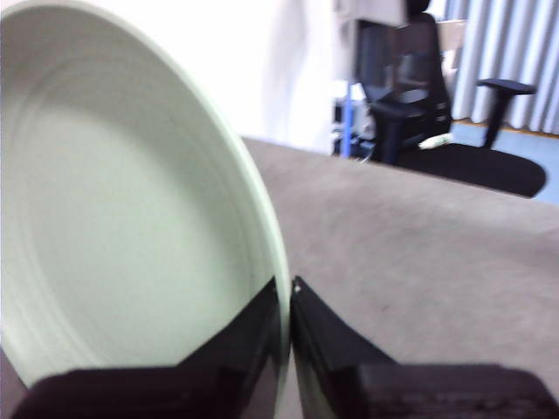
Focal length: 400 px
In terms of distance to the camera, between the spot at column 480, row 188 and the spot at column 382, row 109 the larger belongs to the spot at column 382, row 109.
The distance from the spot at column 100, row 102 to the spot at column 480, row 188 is 0.725 m.
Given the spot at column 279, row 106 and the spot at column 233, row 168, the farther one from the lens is the spot at column 279, row 106.
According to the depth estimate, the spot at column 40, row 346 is 0.183 m from the camera.
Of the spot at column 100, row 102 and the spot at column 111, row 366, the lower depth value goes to the spot at column 100, row 102.
